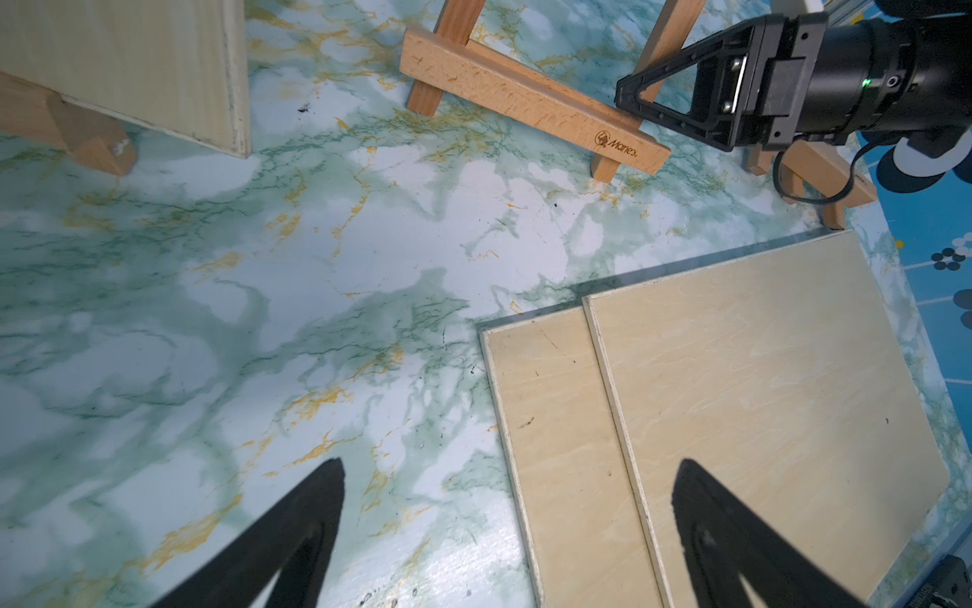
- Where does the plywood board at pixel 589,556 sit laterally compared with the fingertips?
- 6 cm right, more or less.
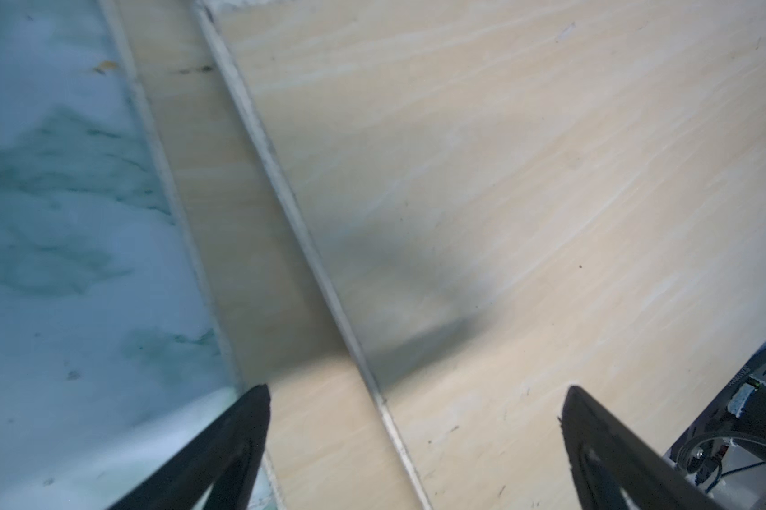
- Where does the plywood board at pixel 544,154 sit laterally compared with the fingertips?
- 5 cm right, more or less.
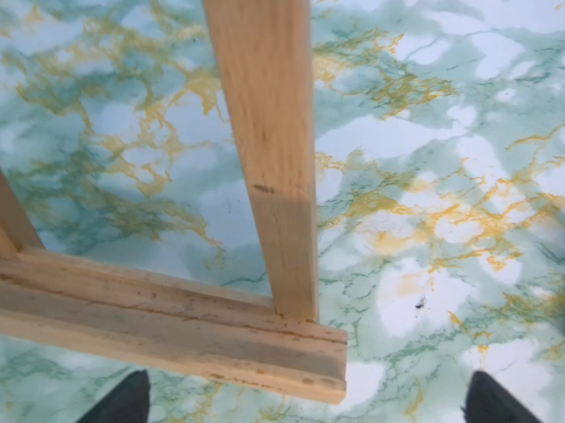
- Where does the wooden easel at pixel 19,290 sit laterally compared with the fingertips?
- 12 cm left, more or less.
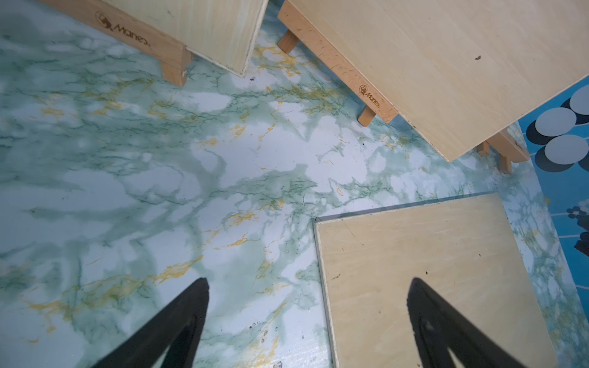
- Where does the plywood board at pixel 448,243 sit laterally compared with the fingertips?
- 23 cm right, more or less.
